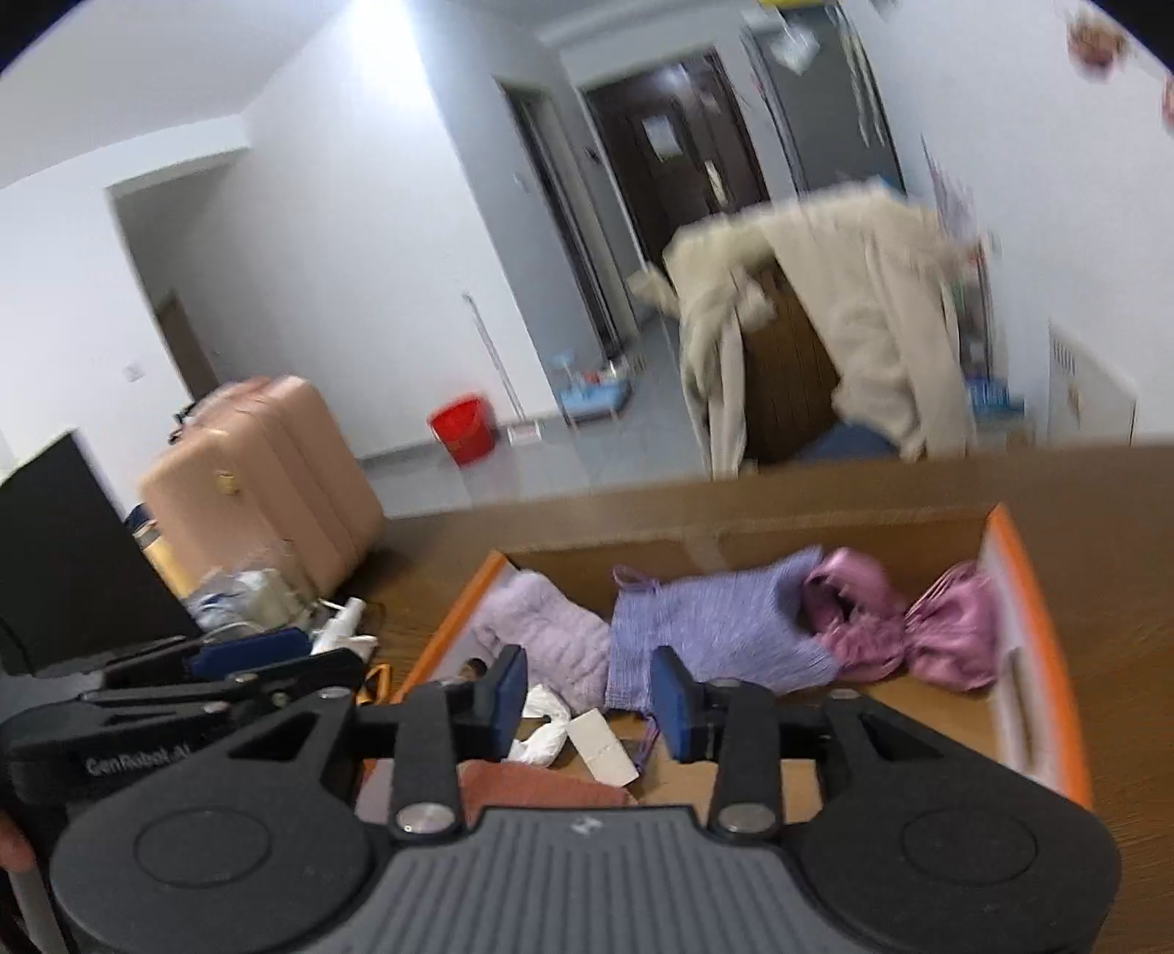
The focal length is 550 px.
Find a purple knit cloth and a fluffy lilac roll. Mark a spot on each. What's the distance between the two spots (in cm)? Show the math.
Purple knit cloth: pixel (704, 623), depth ≈ 30.0 cm
Fluffy lilac roll: pixel (542, 639), depth ≈ 31.7 cm
Difference in the image plane ≈ 9.3 cm
Depth difference = 31.7 - 30.0 = 1.7 cm
Distance = √(difference in the image plane² + depth difference²) = √(9.3² + 1.7²) = 9.5 cm
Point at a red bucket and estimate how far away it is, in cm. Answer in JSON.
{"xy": [460, 428], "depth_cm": 289.8}
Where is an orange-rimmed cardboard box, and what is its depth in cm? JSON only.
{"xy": [1042, 660], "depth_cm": 16.4}
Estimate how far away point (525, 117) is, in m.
2.825
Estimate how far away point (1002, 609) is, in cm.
21.6
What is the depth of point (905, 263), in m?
0.688
